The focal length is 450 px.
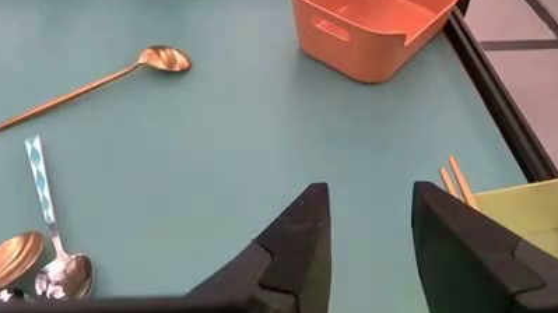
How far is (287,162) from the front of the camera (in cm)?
41.7

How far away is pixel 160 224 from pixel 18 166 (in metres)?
0.139

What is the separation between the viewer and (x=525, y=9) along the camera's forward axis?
198.5 centimetres

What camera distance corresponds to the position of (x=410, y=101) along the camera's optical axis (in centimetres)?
46.8

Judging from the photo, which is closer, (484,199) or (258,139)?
(484,199)

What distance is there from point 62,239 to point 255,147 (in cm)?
17.1

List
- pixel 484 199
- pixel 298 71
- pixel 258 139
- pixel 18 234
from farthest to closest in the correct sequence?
pixel 298 71 → pixel 258 139 → pixel 18 234 → pixel 484 199

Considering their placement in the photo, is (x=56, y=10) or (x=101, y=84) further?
(x=56, y=10)

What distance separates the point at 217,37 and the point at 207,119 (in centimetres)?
13.2

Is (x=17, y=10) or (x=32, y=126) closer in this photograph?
(x=32, y=126)

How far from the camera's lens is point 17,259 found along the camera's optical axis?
0.330m

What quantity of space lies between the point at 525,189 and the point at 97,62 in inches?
16.98

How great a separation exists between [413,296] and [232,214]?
15.5 centimetres

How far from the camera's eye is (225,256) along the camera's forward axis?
35.9 centimetres

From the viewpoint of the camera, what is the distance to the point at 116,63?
1.636 feet

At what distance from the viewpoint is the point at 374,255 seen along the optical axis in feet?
1.179

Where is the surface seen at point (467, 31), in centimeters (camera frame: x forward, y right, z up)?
(52.3, 22.7, 15.1)

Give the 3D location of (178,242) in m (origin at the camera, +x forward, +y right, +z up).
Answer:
(0.366, -0.077, -0.066)

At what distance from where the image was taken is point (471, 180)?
40.3cm

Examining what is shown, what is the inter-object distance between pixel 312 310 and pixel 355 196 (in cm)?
32.5

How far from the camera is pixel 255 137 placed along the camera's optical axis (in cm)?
43.5

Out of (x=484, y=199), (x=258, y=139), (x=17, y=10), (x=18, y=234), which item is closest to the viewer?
(x=484, y=199)

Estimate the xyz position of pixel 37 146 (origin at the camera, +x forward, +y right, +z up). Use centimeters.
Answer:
(41.6, -20.8, 1.0)
